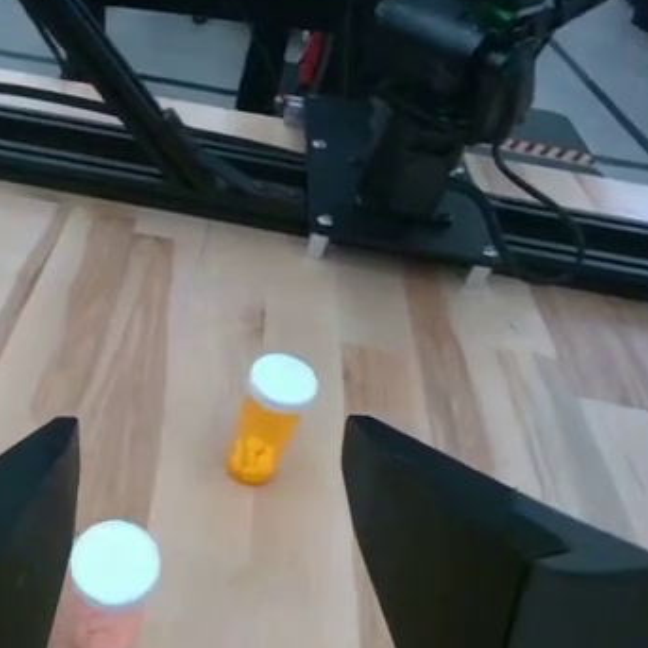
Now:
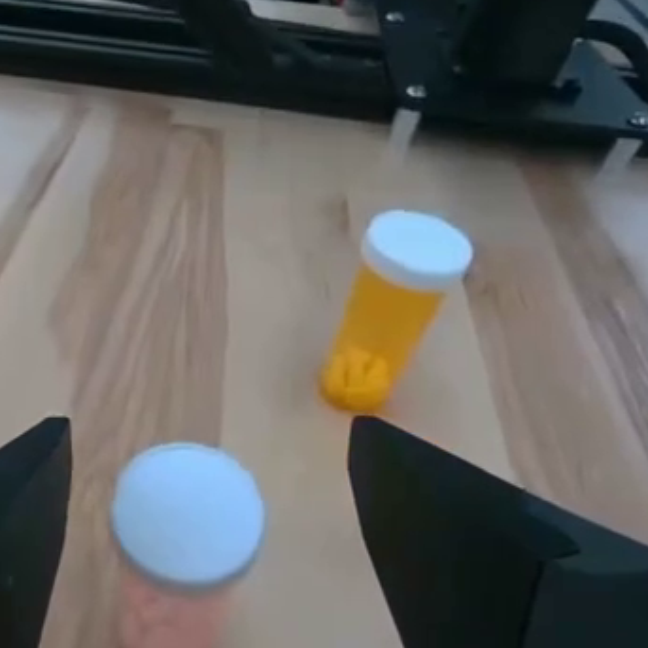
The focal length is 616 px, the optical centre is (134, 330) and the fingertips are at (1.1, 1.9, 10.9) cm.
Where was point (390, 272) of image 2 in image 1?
[262, 401]
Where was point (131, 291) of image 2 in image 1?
[94, 384]
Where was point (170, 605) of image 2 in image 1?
[107, 618]
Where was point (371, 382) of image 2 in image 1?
[260, 464]
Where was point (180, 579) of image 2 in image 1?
[109, 602]
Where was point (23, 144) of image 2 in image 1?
[15, 247]
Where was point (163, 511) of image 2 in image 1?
[100, 564]
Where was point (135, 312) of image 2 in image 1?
[96, 402]
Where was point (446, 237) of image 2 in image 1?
[303, 376]
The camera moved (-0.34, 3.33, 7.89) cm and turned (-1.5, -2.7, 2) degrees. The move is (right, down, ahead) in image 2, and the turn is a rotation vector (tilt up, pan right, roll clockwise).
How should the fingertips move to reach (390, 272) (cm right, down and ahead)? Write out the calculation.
Match in image 1: (262, 401)
Lens distortion: small
Corrected for the turn = (262, 401) rotated by (1.5, 2.7, -2) degrees = (294, 380)
Disparity in y = 380 - 272 = 108 px
Pixels from centre = 380 - 330 = 50 px
Depth = (focal length × move down - pixels from centre × move ahead) / disparity = (616 × 3.33 - 50 × 7.89) / 108 = (2051.28 - 394.5) / 108 = 1656.78 / 108 = 15.3 cm
Right of the camera = (x - centre x) × depth / focal length = (390 - 134) × 15.3 / 616 = 6.4 cm
Down from the camera = (y - centre y) × depth / focal length = (272 - 330) × 15.3 / 616 = -1.4 cm
From the fingertips = (right, down, depth) - fingertips = (6.4, -1.4, 15.3) - (1.1, 1.9, 10.9) = (5.3, -3.3, 4.4) cm
Would the fingertips close on that exact spot? no
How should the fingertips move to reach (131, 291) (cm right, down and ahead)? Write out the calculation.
Match in image 1: (94, 384)
Lens distortion: small
Corrected for the turn = (94, 384) rotated by (1.5, 2.7, -2) degrees = (125, 369)
Disparity in y = 369 - 291 = 78 px
Pixels from centre = 369 - 330 = 39 px
Depth = (focal length × move down - pixels from centre × move ahead) / disparity = (616 × 3.33 - 39 × 7.89) / 78 = (2051.28 - 307.71) / 78 = 1743.57 / 78 = 22.4 cm
Right of the camera = (x - centre x) × depth / focal length = (131 - 134) × 22.4 / 616 = -0.1 cm
Down from the camera = (y - centre y) × depth / focal length = (291 - 330) × 22.4 / 616 = -1.4 cm
From the fingertips = (right, down, depth) - fingertips = (-0.1, -1.4, 22.4) - (1.1, 1.9, 10.9) = (-1.2, -3.3, 11.5) cm
Would the fingertips close on that exact spot? no
